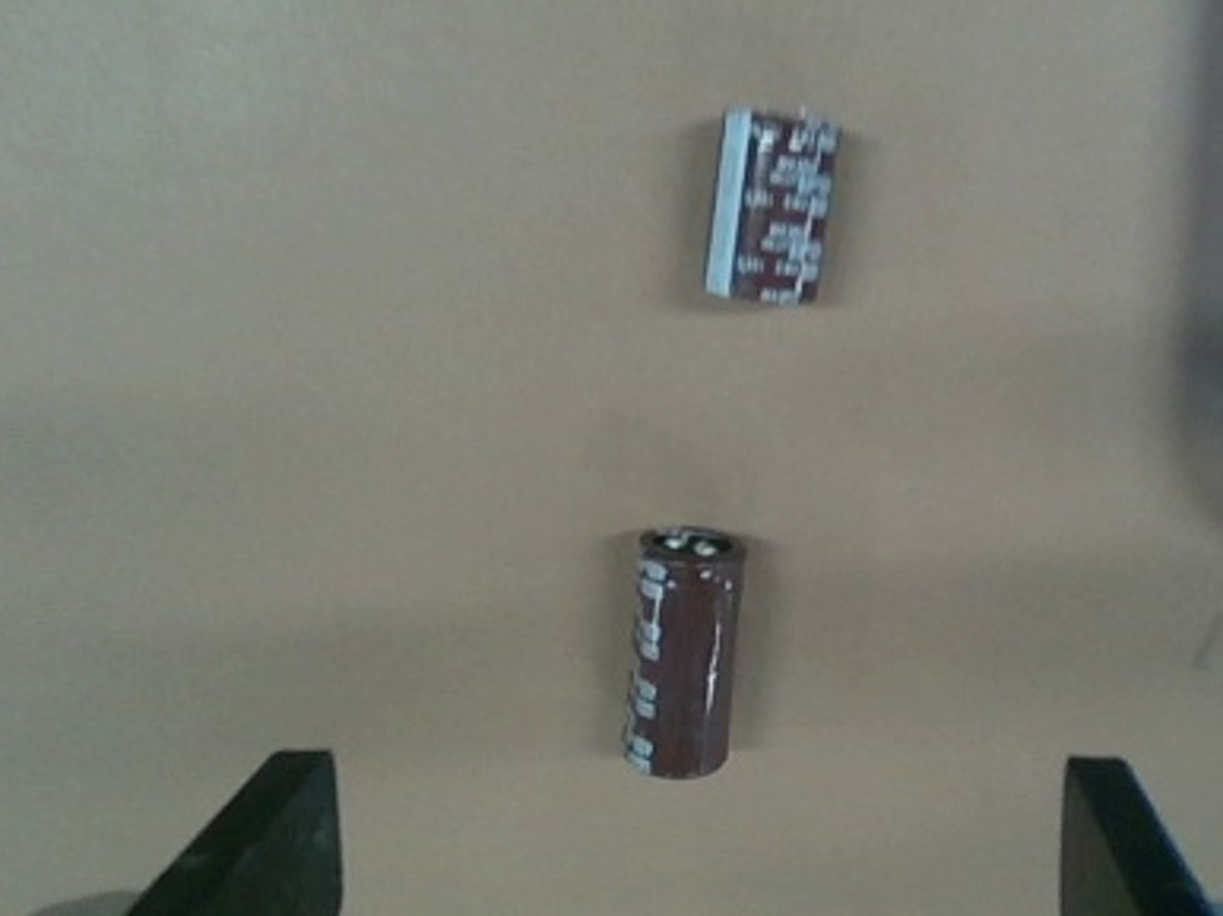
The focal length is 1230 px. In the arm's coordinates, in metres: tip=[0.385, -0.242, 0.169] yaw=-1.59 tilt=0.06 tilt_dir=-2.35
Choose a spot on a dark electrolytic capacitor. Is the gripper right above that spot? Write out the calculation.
Dark electrolytic capacitor: at (692, 568)
Spot straight below the gripper: (714, 503)
Offset right in the image: about -0.006 m
Offset up in the image: about -0.011 m
Image right, in the arm's axes = (cos(yaw), sin(yaw)) = (cos(-1.59), sin(-1.59)) = (-0.019, -1.000)
Image up, in the arm's axes = (-sin(yaw), cos(yaw)) = (1.000, -0.019)
Move = offset right * image right + offset up * image up = -0.006 * (-0.019, -1.000) + (-0.011) * (1.000, -0.019) = (-0.011, 0.006) m
Goal = tip + move = (0.385, -0.242) + (-0.011, 0.006) = (0.374, -0.236) m
Distance to move = sqrt((-0.011)^2 + 0.006^2) = 0.013 m
Lined up (within 0.02 m)? 0.013 < 0.02, so yes
